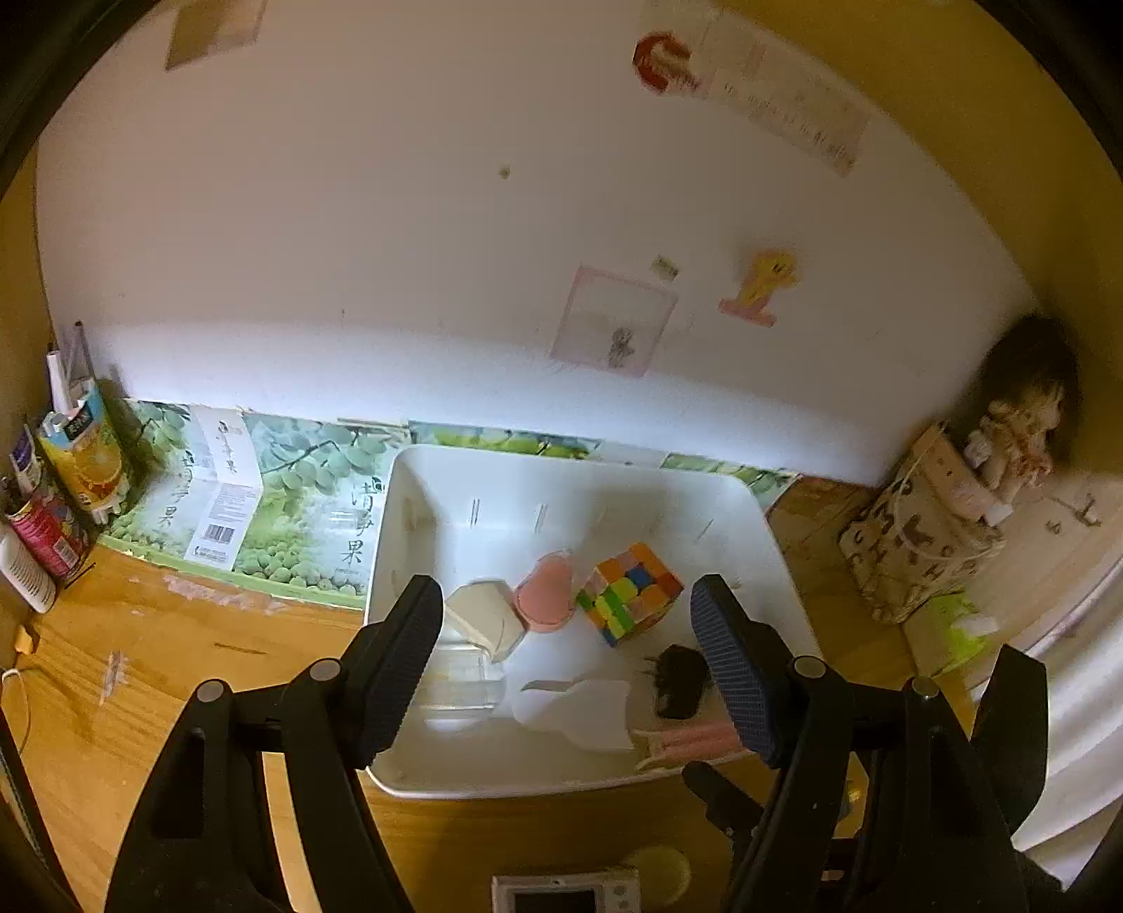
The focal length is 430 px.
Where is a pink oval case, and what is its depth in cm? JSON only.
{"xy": [545, 598], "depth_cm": 32.8}
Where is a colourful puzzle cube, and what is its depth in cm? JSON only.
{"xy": [630, 590], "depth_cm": 30.5}
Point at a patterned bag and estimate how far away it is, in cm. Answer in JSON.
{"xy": [913, 534], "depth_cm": 36.2}
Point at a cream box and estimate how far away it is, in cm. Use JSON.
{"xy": [485, 619], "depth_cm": 29.5}
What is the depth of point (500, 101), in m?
0.169
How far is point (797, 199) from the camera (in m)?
0.212
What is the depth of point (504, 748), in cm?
25.1
